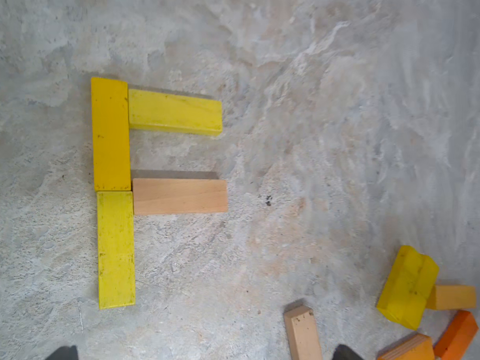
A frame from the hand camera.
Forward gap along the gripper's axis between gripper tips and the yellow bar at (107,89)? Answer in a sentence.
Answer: The approach depth from the fingertips to the yellow bar at (107,89) is about 177 mm.
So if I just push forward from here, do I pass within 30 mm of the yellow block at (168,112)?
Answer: No
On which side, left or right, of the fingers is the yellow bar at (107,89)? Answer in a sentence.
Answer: Horizontally, the yellow bar at (107,89) is offset from the gripper to the left.
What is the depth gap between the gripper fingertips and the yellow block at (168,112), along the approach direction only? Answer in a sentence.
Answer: The axial distance from the jaws to the yellow block at (168,112) is 186 mm.
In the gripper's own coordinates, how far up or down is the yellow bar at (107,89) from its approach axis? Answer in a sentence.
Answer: The end-effector-frame vertical offset from the gripper line to the yellow bar at (107,89) comes out to 68 mm up.
